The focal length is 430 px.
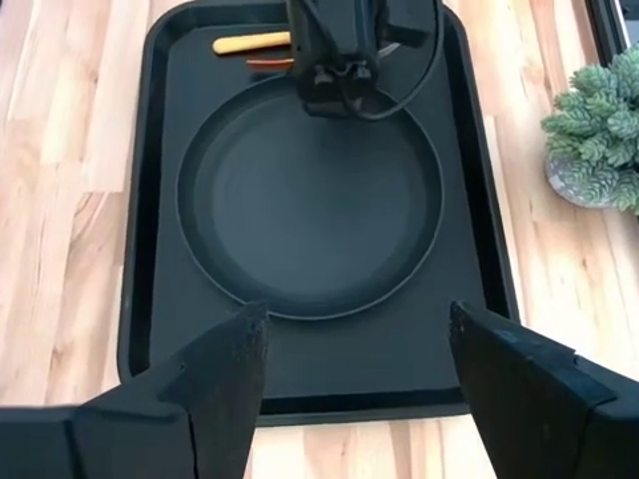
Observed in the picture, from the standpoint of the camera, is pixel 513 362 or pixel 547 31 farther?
pixel 547 31

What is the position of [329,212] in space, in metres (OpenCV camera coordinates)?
(0.010, -0.027, 0.428)

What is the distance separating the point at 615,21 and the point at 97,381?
2.196 feet

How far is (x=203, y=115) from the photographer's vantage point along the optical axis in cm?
47.0

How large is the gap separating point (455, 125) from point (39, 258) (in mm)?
446

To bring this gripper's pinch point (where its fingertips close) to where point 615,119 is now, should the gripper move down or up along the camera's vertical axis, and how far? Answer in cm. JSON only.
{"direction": "up", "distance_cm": 11.3}

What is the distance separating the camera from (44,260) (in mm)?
424

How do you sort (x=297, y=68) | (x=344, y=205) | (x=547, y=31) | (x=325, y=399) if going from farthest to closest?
(x=547, y=31), (x=344, y=205), (x=325, y=399), (x=297, y=68)

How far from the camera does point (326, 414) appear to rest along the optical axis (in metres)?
0.367

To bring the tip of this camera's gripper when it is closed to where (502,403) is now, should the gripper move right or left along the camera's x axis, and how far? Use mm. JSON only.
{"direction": "right", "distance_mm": 23}

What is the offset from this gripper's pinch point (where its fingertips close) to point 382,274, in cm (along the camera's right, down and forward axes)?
(4.8, 1.4, 30.0)

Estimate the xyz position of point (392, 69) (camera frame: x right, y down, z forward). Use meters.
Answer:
(0.082, -0.191, 0.488)

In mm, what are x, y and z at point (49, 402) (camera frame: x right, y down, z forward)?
(-240, 146, 384)

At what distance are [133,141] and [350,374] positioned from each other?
31.7cm

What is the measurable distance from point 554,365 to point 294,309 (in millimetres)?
335

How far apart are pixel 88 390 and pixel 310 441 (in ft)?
0.671

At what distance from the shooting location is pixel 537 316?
409mm

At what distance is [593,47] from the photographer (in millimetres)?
501

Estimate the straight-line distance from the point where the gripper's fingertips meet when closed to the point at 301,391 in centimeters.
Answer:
30.0

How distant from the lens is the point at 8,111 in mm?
476

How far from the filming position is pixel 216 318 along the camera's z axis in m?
0.404

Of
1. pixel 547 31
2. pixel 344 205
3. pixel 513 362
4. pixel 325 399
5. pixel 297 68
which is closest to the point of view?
pixel 513 362

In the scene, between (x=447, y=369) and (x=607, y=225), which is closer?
(x=447, y=369)

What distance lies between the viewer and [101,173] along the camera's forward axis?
17.83 inches

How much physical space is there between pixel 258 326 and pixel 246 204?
0.348 m

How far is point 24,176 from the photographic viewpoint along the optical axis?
452 millimetres
